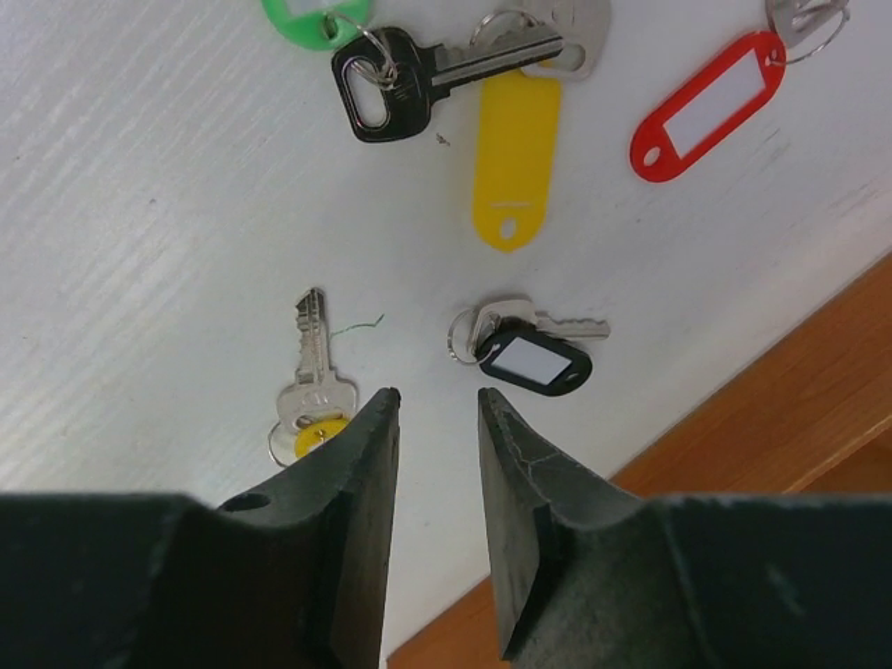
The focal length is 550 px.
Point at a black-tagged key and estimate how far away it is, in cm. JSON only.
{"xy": [521, 356], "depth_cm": 18.3}
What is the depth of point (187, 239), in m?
0.132
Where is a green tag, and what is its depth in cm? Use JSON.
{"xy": [317, 31], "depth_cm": 11.3}
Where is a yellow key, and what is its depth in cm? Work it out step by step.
Location: (519, 103)
Edges: (509, 252), (523, 74)
Span in the image = √((523 - 509)² + (252 - 74)²) = 179 px
Actual span ≈ 4.4 cm
Depth = focal length × actual span / span in the image = 550 × 4.4 / 179 = 13.5 cm
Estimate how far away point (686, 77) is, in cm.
14.5
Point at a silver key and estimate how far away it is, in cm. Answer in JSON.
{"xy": [317, 396], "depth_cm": 16.9}
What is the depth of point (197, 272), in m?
0.137
